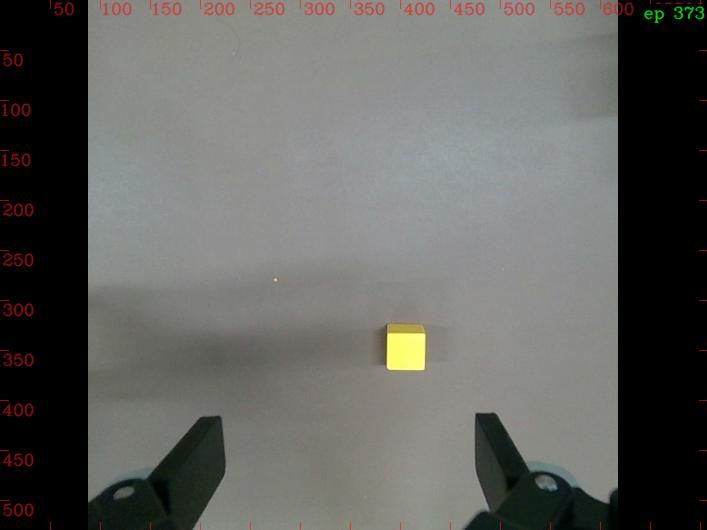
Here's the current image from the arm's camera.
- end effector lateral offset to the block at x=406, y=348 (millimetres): right by 50
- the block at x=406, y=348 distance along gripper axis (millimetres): 369
